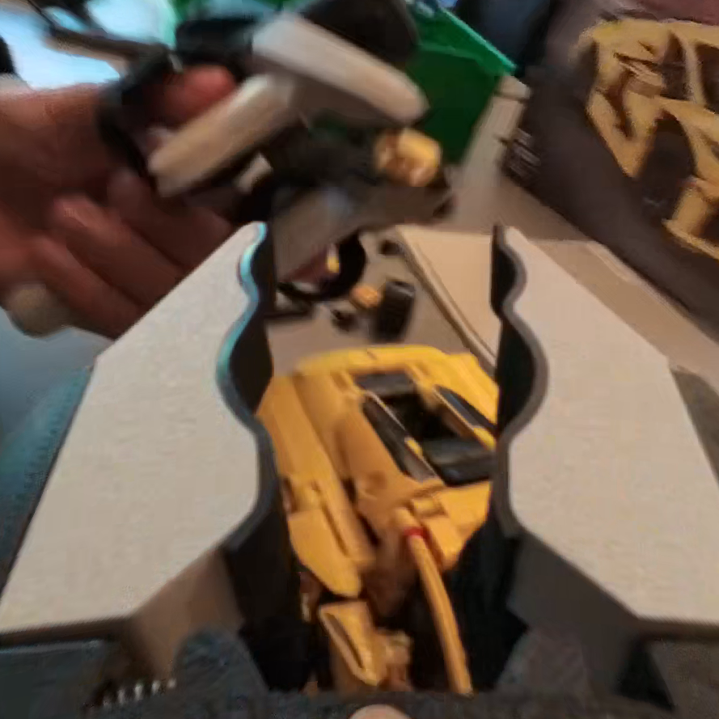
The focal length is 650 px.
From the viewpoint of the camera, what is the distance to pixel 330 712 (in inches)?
2.16

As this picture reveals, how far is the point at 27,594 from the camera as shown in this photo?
0.07 meters

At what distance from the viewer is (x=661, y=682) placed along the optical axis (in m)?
0.06

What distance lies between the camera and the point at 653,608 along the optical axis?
64mm

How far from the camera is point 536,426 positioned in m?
0.08

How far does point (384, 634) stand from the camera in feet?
0.63
